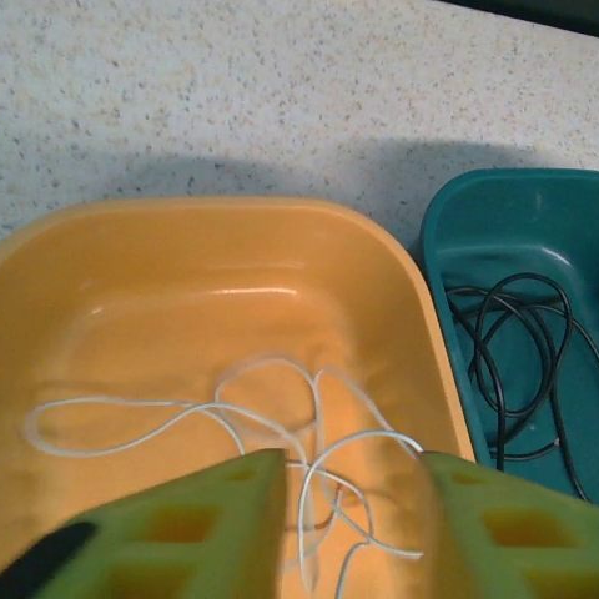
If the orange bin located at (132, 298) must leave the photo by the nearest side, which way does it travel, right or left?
Left
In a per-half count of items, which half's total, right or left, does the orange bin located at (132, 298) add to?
Left
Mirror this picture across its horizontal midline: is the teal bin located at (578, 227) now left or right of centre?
Right
